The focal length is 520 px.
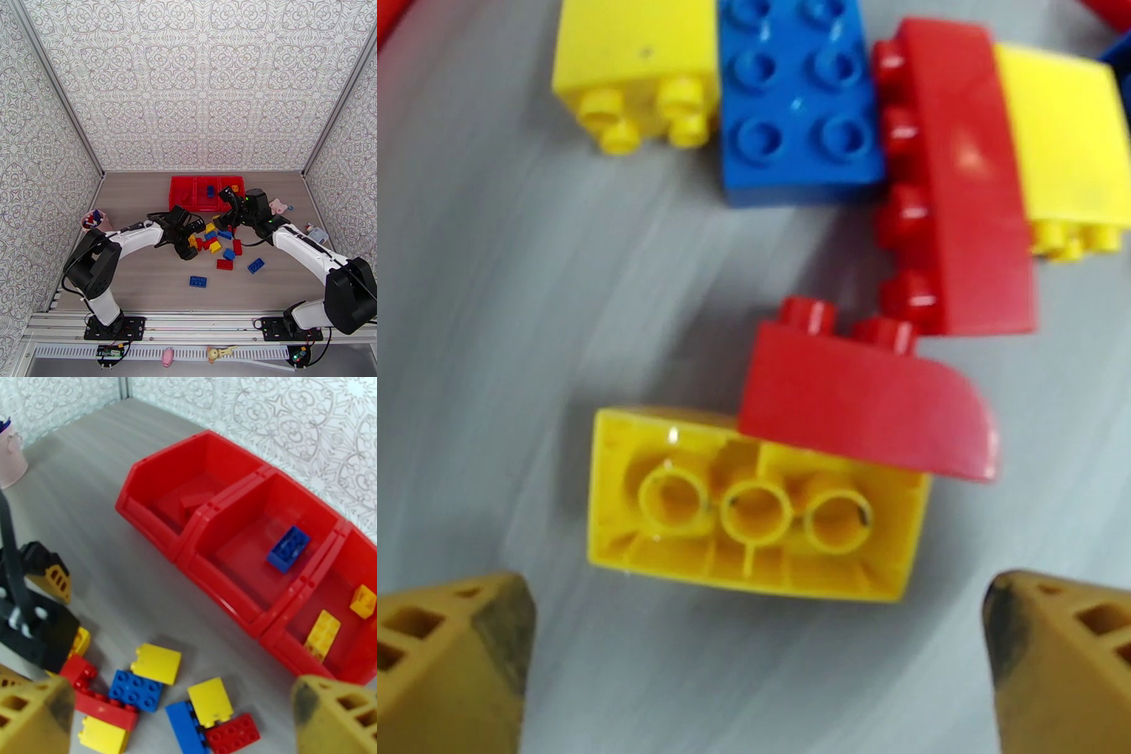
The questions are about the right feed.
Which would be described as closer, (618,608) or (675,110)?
(675,110)

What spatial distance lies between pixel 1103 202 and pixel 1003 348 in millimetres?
44

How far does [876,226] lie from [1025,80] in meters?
0.047

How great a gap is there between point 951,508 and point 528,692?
13.4cm

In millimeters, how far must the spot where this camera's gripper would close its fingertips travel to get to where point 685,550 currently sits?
21

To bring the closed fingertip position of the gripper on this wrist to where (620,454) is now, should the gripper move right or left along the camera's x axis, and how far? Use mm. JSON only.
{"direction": "left", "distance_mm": 28}

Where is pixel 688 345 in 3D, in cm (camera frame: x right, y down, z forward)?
(-1.5, -0.7, 11.5)

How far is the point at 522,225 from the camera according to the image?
0.113m

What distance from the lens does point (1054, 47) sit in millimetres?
107

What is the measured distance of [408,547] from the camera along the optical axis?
4.73 inches

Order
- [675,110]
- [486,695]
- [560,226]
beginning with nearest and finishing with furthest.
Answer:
[486,695] < [675,110] < [560,226]

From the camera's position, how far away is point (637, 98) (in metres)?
0.089

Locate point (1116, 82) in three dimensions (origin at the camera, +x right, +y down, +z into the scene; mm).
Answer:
(105, -83, 99)

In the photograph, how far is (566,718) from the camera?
124 millimetres

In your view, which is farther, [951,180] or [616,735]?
[616,735]

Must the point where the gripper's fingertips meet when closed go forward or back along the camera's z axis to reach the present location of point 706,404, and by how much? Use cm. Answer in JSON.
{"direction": "forward", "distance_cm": 2.4}

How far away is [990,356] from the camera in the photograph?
0.114 m

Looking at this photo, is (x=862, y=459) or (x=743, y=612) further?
(x=743, y=612)

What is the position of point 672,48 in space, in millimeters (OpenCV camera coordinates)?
(-15, -60, 80)

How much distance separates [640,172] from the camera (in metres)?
0.112

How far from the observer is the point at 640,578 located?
0.391ft

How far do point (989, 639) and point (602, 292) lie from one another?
0.115 metres

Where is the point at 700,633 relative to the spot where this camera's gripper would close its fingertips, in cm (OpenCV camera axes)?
(-1.5, 2.0, 2.9)

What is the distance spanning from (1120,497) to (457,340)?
7.33 inches

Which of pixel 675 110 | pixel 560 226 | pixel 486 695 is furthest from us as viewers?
pixel 560 226

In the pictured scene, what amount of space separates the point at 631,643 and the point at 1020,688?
0.315ft

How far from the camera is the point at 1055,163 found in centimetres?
8.1
